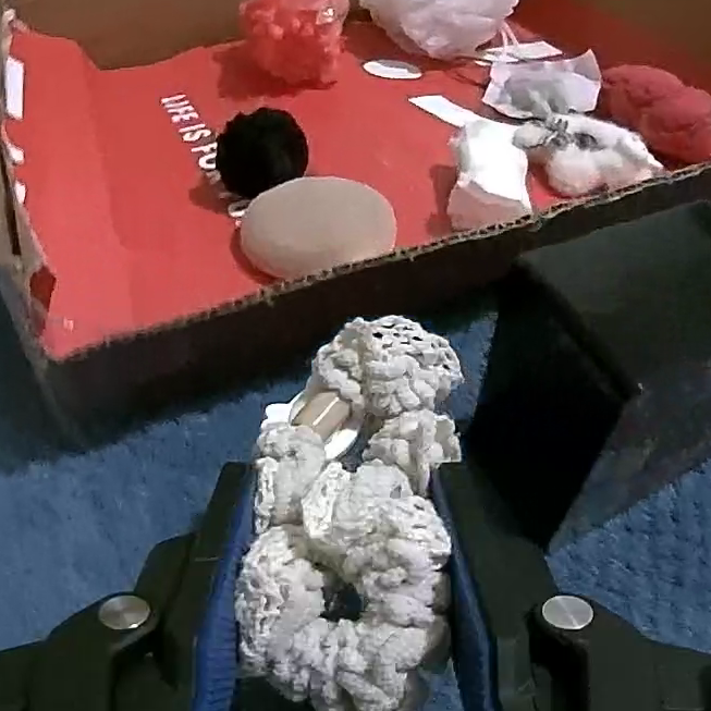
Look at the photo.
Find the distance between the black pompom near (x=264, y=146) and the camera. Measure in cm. 23.9 cm
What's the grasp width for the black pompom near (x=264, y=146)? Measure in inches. 1.4 in
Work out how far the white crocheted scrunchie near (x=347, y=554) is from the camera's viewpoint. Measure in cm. 9.7 cm
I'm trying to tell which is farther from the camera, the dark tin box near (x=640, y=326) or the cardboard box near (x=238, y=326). The cardboard box
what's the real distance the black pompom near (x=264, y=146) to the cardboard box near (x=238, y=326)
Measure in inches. 3.8 in
